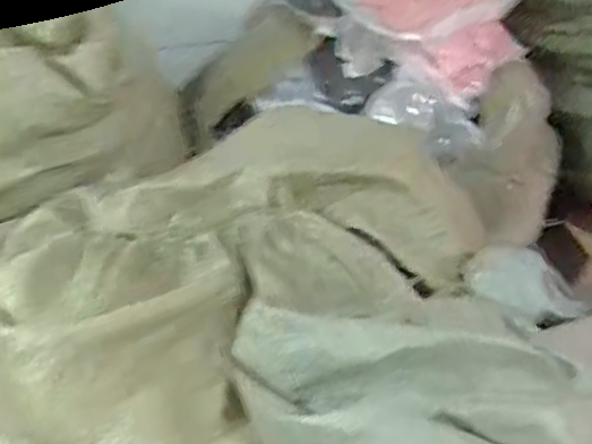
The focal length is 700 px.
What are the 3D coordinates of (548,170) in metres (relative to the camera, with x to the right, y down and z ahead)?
(0.436, -0.089, 1.191)

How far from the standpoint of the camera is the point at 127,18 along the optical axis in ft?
6.06

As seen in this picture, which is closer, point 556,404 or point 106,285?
point 556,404

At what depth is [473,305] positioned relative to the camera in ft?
2.88

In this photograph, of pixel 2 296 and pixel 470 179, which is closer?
pixel 2 296

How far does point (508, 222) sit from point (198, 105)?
1.963 ft

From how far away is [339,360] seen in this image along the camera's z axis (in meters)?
0.72

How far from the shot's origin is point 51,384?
2.391 feet

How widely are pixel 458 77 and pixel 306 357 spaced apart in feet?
1.71

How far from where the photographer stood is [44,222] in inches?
36.39

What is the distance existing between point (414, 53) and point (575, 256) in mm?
751

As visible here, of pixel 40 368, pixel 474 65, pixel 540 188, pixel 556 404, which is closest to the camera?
pixel 556 404

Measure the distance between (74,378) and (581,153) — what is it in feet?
3.70

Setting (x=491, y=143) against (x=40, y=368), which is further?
(x=491, y=143)

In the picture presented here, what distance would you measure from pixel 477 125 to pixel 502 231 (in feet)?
0.57

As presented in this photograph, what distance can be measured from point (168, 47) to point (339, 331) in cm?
127.1

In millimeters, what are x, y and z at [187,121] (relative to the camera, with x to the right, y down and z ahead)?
(-200, -185, 1297)

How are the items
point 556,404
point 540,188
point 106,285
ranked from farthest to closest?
point 540,188
point 106,285
point 556,404

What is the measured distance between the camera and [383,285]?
866 millimetres

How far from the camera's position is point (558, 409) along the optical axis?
2.119ft

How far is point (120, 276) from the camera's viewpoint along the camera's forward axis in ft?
2.68

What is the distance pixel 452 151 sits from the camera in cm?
107.0

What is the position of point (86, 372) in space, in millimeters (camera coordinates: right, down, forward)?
(-227, 163, 767)
